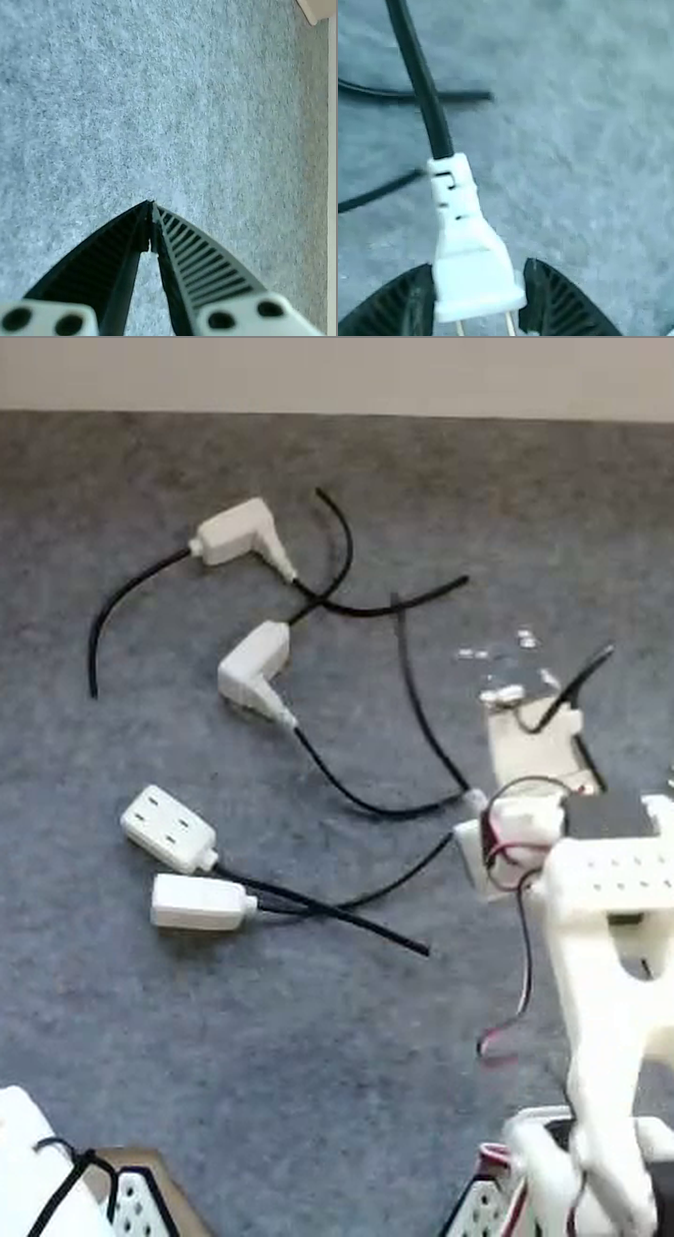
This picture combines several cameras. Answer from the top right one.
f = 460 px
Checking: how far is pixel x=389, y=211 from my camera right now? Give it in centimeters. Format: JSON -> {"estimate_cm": 16.0}
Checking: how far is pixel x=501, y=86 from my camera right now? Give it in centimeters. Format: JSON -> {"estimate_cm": 16.4}
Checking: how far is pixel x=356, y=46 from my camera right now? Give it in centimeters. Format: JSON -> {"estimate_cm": 15.8}
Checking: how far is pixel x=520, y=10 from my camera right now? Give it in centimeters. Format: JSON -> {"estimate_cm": 16.5}
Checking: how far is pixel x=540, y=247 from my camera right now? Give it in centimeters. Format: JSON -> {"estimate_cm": 16.7}
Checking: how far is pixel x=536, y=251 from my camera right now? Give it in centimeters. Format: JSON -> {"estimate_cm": 16.6}
